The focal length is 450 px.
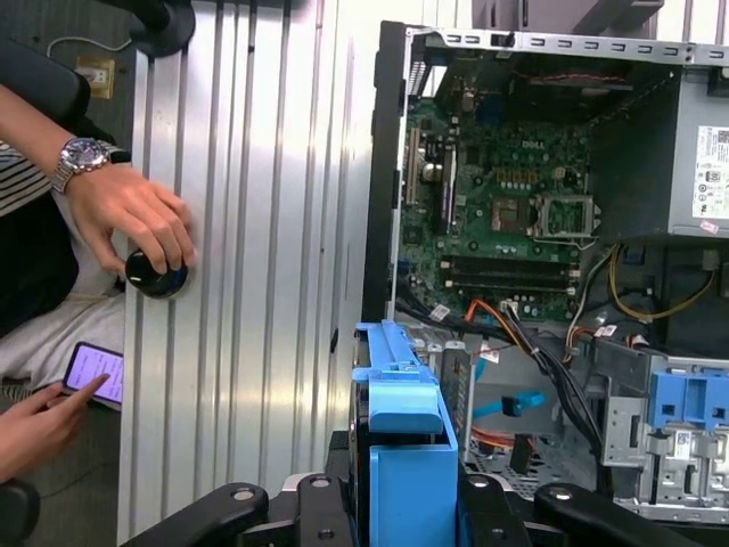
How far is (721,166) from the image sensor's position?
1.249ft

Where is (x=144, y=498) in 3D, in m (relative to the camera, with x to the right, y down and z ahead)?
(-0.270, 0.273, 0.555)

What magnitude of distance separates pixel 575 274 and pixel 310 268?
306mm

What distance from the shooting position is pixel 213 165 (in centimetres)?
54.3

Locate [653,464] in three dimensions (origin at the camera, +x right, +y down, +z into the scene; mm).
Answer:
(252, 160, 386)

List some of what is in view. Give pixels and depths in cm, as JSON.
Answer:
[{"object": "black knob", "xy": [154, 276], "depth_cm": 49.9}]

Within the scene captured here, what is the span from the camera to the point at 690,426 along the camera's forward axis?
38.4 cm

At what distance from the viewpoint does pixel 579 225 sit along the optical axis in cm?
52.0

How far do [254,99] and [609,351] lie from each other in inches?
19.00

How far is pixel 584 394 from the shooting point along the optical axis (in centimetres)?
46.2

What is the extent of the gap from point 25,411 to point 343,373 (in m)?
0.46

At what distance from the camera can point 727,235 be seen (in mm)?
382

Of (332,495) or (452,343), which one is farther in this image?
(452,343)

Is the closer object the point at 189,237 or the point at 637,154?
the point at 637,154

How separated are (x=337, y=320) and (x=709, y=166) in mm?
395

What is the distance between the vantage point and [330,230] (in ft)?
1.79

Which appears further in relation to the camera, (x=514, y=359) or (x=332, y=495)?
(x=514, y=359)

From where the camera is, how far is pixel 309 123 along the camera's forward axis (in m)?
0.54
